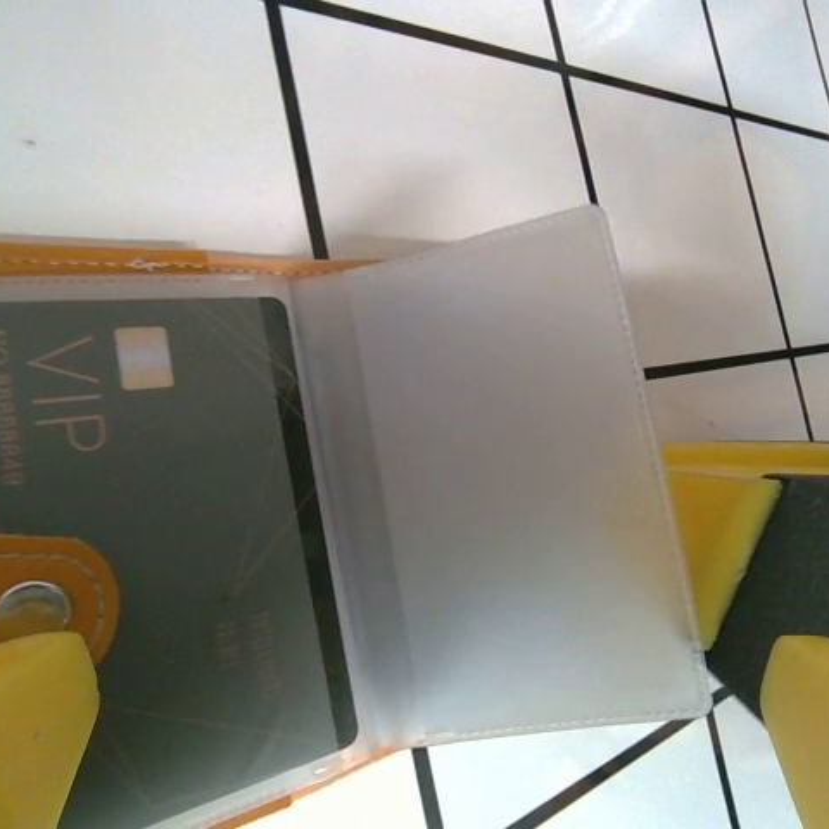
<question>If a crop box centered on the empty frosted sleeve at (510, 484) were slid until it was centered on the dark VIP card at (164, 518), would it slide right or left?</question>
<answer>left</answer>
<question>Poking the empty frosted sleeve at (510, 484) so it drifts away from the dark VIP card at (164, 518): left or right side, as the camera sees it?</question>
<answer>left</answer>
